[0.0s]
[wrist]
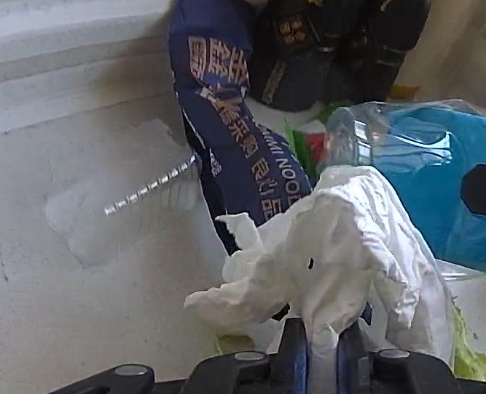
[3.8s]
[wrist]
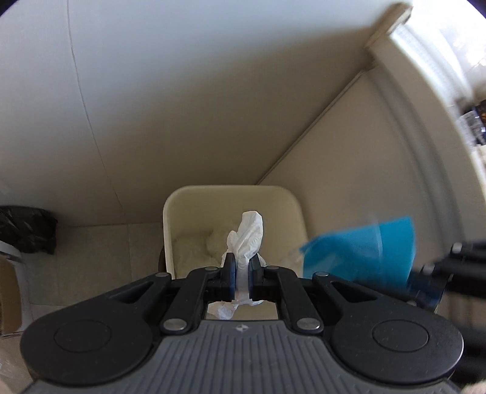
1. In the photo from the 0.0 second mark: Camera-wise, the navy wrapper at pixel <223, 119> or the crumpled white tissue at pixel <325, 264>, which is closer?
The crumpled white tissue.
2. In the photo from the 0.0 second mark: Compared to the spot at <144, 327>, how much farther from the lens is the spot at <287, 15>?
Approx. 9.3 cm.
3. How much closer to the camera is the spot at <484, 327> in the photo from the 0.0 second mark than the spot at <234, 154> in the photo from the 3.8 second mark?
12.4 cm.
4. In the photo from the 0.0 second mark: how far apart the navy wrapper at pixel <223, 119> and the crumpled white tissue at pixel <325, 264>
Approx. 16.2 cm.
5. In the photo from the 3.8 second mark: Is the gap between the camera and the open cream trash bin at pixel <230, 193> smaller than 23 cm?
No.
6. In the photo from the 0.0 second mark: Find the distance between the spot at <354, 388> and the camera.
Approx. 9.4 cm.
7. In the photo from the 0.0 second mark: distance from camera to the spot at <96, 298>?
Approx. 23.4 cm.
